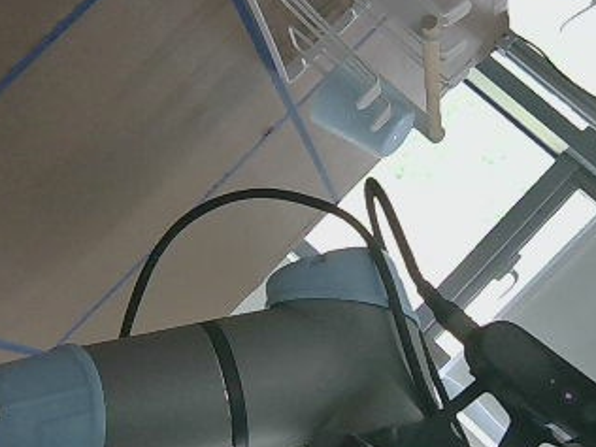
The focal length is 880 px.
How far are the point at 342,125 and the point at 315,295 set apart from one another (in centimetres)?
37.6

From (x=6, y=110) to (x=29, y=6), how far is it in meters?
0.090

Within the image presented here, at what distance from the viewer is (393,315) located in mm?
479

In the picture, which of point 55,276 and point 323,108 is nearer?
point 323,108

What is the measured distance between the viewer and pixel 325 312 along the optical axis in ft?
1.541

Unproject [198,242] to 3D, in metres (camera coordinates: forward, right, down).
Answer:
(1.109, -0.123, 0.024)

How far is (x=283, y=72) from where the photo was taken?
0.936m

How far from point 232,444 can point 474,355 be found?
13.3 centimetres

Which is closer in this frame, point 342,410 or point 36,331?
point 342,410

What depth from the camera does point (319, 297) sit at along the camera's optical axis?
480 millimetres

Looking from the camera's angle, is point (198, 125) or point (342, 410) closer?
point (342, 410)

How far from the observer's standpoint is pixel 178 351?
1.412ft

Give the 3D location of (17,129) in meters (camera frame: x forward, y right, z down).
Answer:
(0.697, -0.213, -0.072)

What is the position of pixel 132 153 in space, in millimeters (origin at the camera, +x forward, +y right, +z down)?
(847, -154, -65)

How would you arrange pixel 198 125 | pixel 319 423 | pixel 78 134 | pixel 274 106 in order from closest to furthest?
pixel 319 423, pixel 78 134, pixel 198 125, pixel 274 106

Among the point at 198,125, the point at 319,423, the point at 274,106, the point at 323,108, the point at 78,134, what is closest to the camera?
the point at 319,423

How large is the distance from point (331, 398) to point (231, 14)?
0.457 meters

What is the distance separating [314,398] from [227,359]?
0.049 metres

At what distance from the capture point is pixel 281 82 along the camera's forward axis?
96.7 cm

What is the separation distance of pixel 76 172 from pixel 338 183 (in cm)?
60.6

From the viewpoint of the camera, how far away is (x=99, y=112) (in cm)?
75.8

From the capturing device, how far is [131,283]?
1045mm

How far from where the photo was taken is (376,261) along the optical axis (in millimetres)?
506
